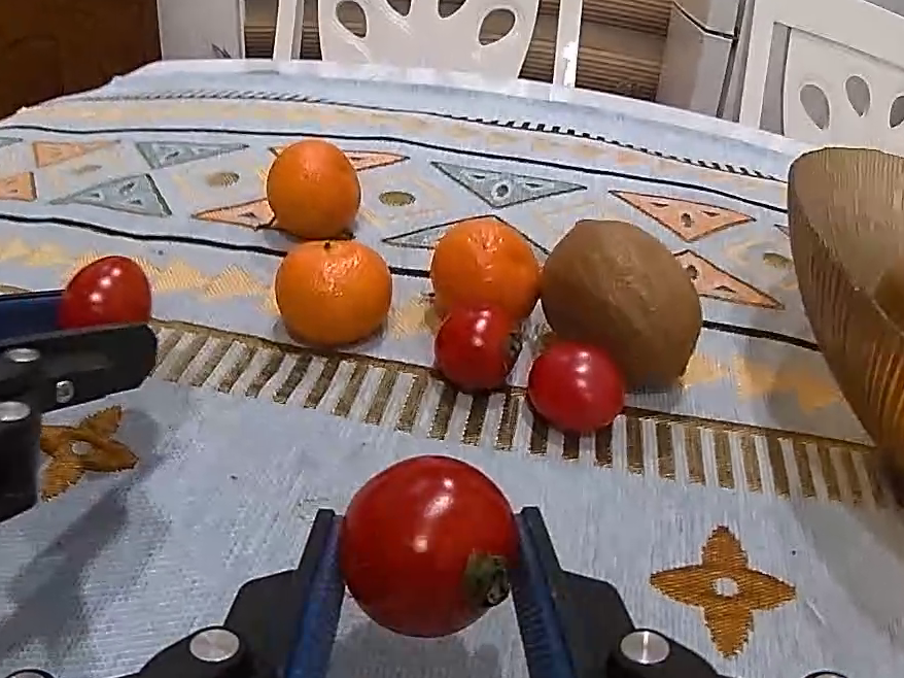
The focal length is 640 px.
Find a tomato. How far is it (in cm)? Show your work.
Location: (427, 537)
Endpoints: (354, 597), (503, 493)
Size in pixels = sqrt((503 - 354)**2 + (597 - 493)**2) = 182 px
Physical size ~ 3.2 cm
Depth = focal length * physical size / size in pixels = 640 * 3.2 / 182 = 11.3 cm
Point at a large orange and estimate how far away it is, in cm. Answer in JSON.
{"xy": [484, 262], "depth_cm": 21.8}
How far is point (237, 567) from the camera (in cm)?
15.7
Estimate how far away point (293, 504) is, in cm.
17.4
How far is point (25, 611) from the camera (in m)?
0.14
